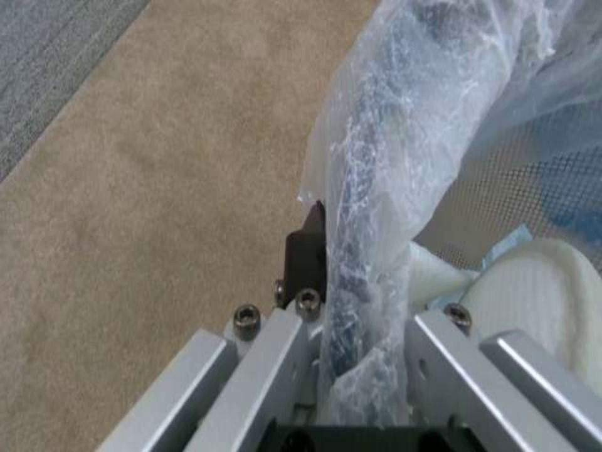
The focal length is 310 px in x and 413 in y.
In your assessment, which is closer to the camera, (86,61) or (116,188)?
(116,188)

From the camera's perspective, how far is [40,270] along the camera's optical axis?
0.384 metres

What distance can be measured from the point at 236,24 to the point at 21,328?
51.8 centimetres

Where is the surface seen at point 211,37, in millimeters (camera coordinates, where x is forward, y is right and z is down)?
(594, -172, -277)

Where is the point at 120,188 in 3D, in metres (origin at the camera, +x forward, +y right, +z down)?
(0.442, -0.260, -0.042)

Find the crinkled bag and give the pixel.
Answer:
(382, 189)

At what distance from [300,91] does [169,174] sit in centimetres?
26.7

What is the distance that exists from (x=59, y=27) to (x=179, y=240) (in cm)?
40.3

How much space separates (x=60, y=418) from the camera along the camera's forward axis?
33.4 cm

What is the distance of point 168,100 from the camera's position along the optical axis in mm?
518

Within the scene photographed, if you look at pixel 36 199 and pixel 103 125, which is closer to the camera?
pixel 36 199

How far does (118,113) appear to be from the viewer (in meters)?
0.490

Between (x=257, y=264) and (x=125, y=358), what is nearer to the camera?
(x=125, y=358)

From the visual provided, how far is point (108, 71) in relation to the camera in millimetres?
520

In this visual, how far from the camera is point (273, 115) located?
54.6cm

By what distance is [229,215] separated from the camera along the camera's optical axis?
1.501 feet

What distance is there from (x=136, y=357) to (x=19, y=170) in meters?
0.271

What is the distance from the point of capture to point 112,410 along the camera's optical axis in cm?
34.6
